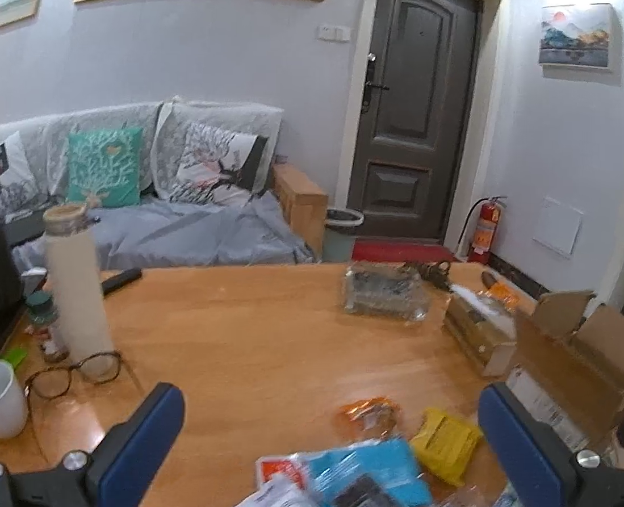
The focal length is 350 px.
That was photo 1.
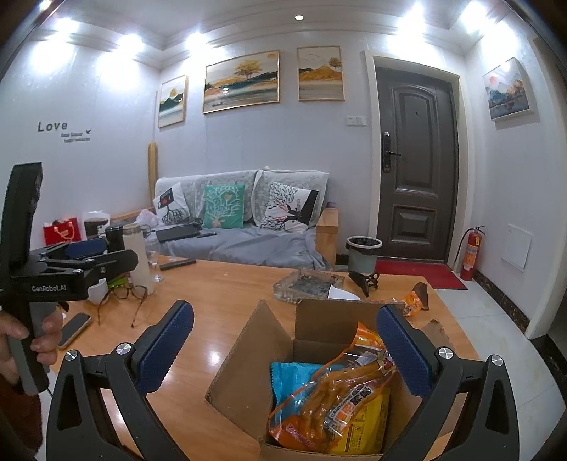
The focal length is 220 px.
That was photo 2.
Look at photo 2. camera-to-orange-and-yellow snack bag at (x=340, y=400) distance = 17.7 centimetres
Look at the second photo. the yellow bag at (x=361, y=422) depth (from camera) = 16.6 centimetres
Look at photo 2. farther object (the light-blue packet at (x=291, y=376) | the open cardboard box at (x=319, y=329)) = the open cardboard box
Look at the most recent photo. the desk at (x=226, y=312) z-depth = 50.3 centimetres
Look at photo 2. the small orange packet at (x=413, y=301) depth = 48.0 centimetres
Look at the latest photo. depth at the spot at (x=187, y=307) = 10.2 centimetres
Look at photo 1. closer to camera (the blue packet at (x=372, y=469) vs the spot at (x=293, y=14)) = the blue packet at (x=372, y=469)
